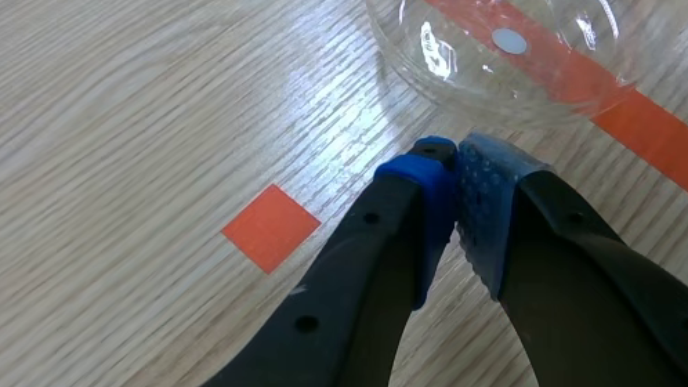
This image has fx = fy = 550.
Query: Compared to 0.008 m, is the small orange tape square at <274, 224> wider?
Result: Yes
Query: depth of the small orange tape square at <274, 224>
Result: 0.152 m
